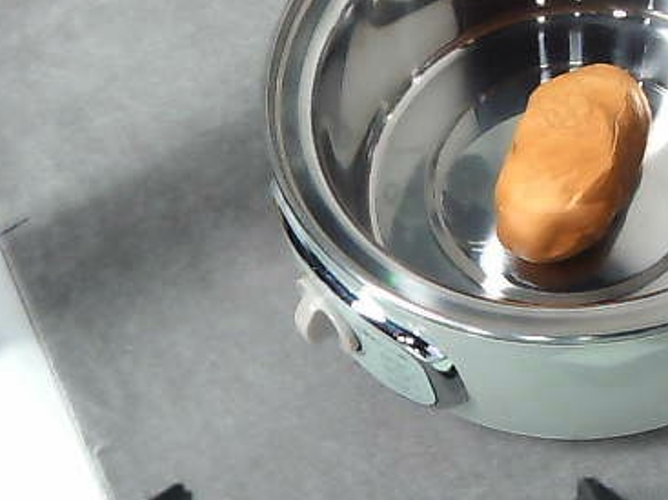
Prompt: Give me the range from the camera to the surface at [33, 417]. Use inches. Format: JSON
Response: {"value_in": 18.0}

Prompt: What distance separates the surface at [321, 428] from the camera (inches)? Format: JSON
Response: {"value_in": 16.2}

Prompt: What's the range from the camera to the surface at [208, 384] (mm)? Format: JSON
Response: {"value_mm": 440}

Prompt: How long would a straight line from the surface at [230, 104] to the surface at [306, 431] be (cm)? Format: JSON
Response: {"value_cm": 21.9}

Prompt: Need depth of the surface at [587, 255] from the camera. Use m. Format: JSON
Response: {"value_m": 0.373}

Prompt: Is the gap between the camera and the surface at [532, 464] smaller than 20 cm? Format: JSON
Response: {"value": false}

